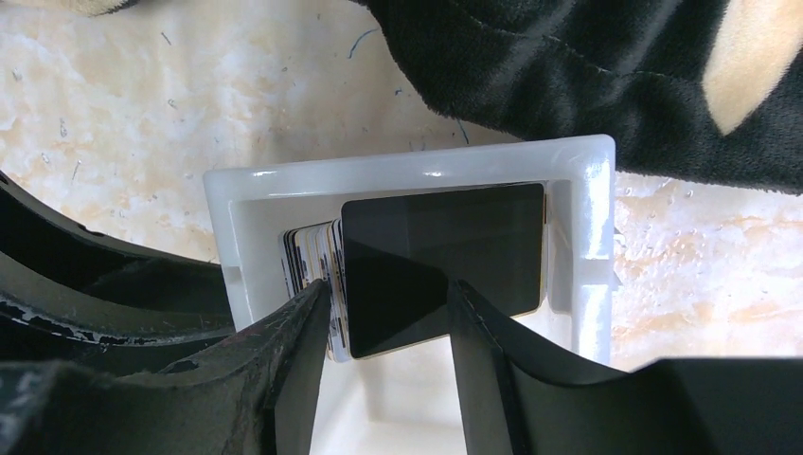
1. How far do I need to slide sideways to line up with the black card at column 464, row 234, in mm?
It comes to 26mm right.
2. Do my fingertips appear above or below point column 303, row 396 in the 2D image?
The fingertips appear above point column 303, row 396 in the 2D image.
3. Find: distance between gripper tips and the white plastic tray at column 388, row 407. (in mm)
Around 115mm to the white plastic tray at column 388, row 407.
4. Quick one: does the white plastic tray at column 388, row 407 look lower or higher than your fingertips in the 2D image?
The white plastic tray at column 388, row 407 is lower in the 2D image.
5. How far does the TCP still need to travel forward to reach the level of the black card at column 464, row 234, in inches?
About 0.5in along the axis.
